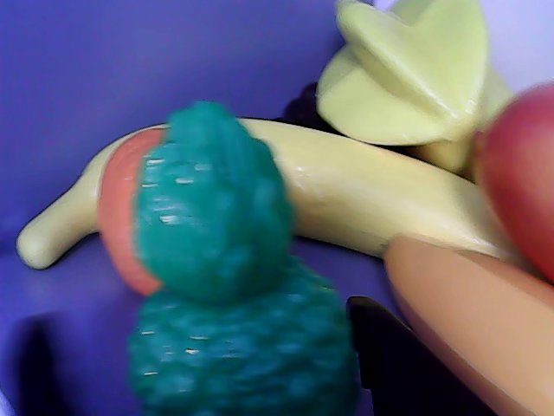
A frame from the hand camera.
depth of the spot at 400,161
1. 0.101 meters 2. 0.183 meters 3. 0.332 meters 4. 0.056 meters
2
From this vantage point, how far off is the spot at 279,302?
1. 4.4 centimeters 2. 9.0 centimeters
2
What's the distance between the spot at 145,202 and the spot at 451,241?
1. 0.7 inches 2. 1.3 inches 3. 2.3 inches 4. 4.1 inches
4
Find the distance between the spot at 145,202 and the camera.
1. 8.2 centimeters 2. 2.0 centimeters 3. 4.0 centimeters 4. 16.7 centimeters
1
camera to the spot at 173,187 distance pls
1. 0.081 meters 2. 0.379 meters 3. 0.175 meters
1
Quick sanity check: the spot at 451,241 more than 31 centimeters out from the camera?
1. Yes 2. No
2
